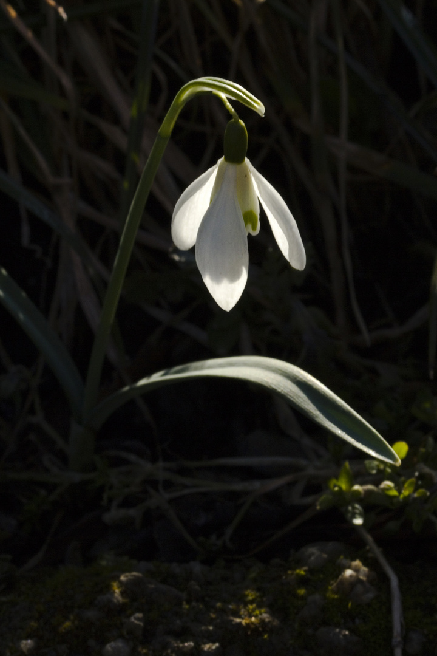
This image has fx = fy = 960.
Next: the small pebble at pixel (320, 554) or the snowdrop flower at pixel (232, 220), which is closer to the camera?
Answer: snowdrop flower
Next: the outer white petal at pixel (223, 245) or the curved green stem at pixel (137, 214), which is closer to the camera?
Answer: outer white petal
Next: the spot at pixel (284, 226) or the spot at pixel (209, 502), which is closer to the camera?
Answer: spot at pixel (284, 226)
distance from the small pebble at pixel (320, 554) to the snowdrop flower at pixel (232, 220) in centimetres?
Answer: 6.8
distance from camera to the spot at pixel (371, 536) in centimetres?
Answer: 19.0
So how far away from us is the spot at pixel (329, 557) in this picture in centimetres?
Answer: 18.2
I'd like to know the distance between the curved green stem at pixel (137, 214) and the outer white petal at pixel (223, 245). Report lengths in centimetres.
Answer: 2.9
